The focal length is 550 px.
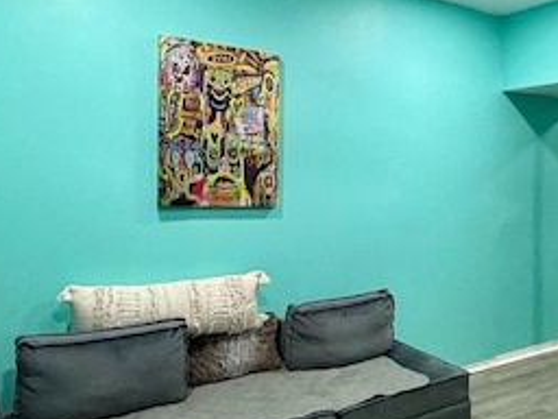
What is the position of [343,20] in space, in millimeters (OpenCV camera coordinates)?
(442, -1206, 3490)

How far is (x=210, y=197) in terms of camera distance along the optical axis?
3181 millimetres

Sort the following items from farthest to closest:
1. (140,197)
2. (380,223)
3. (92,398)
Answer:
(380,223), (140,197), (92,398)

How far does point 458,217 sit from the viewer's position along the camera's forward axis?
3966 millimetres

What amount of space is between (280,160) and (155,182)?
2.34 feet

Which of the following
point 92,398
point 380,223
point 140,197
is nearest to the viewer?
point 92,398

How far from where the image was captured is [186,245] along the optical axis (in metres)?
3.17

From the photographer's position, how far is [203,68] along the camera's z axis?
3112 millimetres

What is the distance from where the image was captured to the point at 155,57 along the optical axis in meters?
3.04

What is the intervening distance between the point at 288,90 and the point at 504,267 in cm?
225

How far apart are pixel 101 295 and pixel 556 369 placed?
332 cm

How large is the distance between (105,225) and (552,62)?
3.14 m

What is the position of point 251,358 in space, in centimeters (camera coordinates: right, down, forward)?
(-11, 81, 308)

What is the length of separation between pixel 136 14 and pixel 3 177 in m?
1.01

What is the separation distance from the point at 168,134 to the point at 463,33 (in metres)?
2.30

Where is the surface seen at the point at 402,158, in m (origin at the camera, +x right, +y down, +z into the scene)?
(0.89, -0.36, 3.74)

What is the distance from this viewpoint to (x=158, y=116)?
3.06 meters

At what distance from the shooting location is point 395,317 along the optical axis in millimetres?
3682

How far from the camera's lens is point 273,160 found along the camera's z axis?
3.31 metres

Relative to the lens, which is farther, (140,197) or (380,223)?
(380,223)

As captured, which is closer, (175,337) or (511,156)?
(175,337)

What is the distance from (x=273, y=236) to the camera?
337cm
